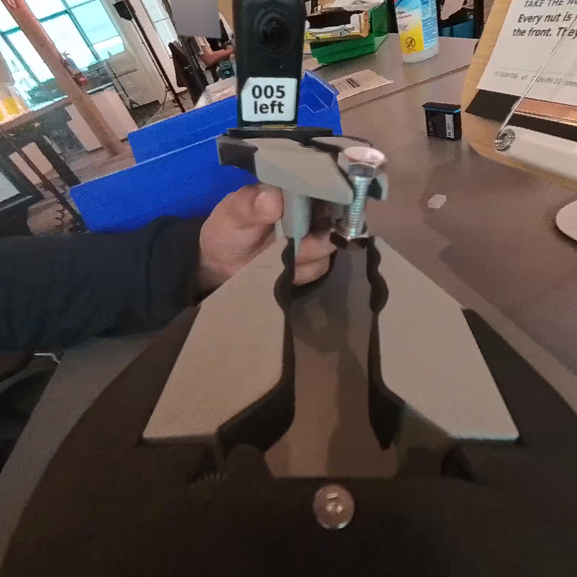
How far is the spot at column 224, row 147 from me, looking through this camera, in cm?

It's 19.1 centimetres away.

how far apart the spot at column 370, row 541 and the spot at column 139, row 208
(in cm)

Best guess: 38.8 centimetres.

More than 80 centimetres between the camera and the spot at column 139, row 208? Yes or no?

No.

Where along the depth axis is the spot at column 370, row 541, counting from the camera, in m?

It's roughly 0.047 metres from the lens.

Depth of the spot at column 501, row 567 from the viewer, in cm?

4.3 centimetres, roughly.

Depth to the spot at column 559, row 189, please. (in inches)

Roughly 10.2 inches from the viewpoint.

